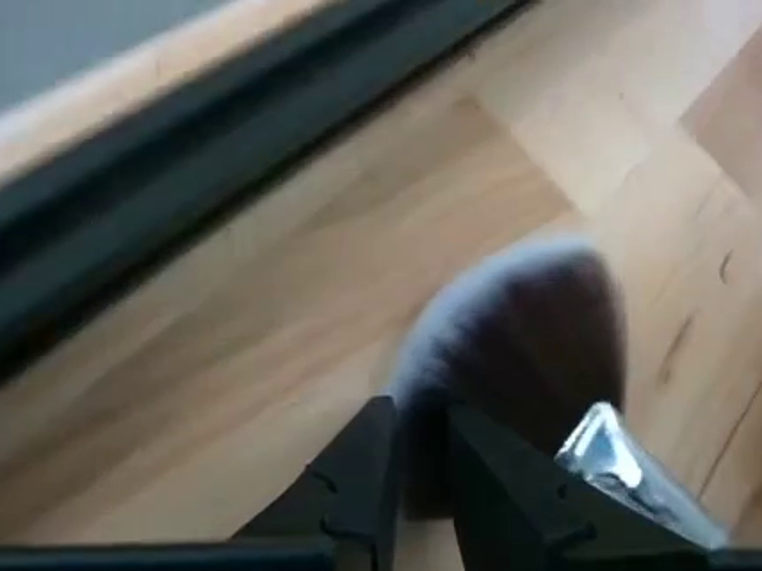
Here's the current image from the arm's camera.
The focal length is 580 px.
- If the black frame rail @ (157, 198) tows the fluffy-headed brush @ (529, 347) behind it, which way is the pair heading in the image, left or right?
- left
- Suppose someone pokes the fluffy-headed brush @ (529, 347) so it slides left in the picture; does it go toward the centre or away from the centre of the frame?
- toward the centre
